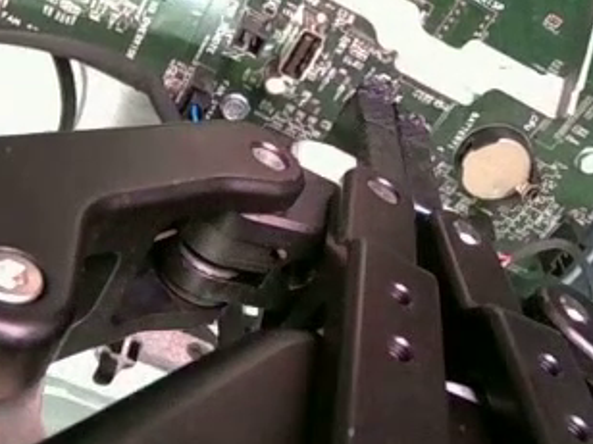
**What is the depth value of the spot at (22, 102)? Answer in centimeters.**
22.4 centimeters

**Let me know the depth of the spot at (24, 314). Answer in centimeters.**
6.9 centimeters

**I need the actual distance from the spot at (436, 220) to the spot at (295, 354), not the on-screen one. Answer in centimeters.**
5.0 centimeters

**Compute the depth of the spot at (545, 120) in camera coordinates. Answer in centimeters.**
20.8 centimeters

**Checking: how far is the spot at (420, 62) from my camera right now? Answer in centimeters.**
20.0 centimeters

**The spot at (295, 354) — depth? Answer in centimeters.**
8.6 centimeters

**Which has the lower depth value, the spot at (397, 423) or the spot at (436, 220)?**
the spot at (397, 423)

